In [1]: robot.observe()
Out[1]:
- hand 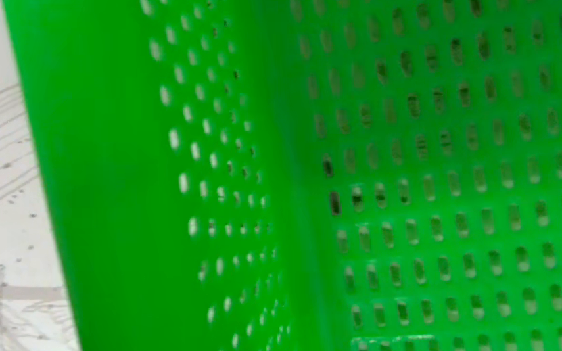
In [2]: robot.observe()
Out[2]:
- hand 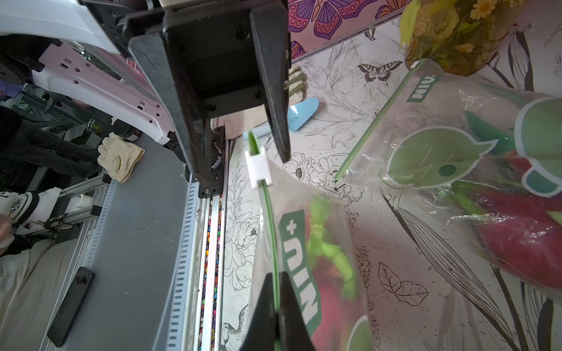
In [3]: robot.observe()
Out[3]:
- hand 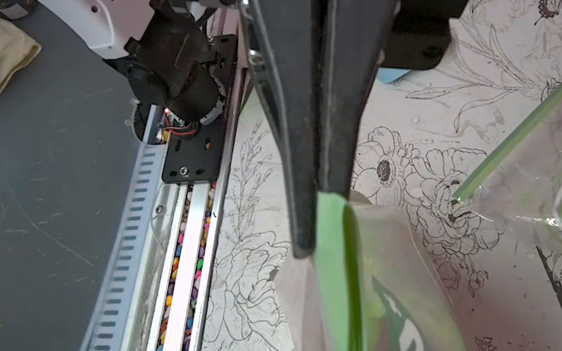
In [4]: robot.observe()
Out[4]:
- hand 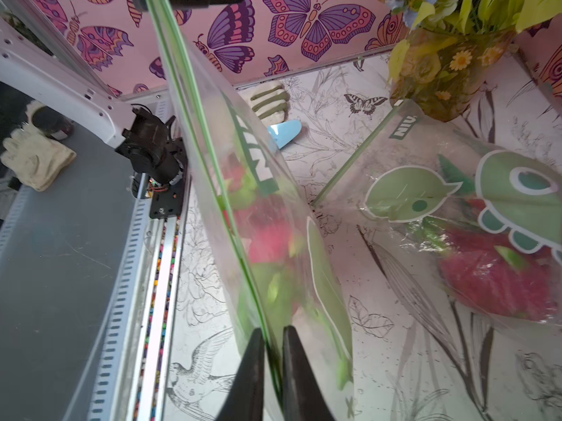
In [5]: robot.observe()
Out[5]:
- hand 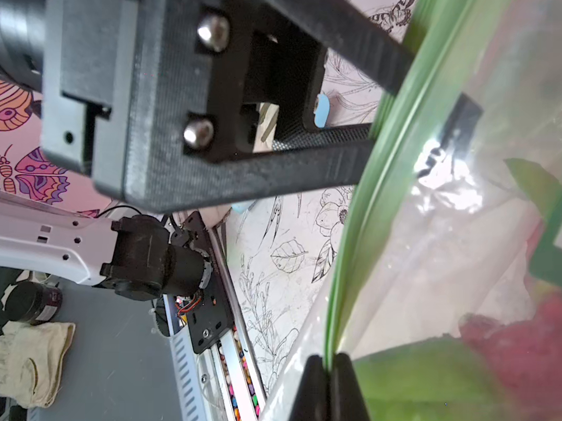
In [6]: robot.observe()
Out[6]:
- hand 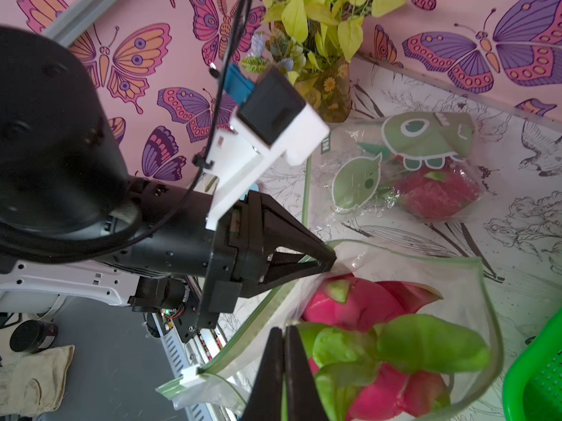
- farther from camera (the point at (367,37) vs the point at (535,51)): the point at (367,37)
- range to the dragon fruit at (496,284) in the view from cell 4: 28 centimeters
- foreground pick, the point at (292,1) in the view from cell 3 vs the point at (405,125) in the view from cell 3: the point at (292,1) in the view from cell 3
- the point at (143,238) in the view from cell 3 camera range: 52 centimeters
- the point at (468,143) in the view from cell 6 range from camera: 38 centimeters
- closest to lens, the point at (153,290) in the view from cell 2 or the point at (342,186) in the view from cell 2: the point at (342,186) in the view from cell 2
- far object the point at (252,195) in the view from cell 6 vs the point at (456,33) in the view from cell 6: the point at (456,33) in the view from cell 6
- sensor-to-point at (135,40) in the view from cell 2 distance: 10 centimeters
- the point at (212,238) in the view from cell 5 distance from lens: 57 centimeters
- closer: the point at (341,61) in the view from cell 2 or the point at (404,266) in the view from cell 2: the point at (404,266) in the view from cell 2
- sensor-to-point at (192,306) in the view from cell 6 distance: 55 centimeters
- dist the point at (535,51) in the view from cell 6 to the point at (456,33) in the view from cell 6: 14 centimeters
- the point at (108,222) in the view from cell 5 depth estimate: 45 centimeters
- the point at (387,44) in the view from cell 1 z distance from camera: 15 centimeters
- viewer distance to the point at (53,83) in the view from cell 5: 9 centimeters
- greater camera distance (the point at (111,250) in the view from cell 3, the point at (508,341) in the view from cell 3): the point at (111,250) in the view from cell 3
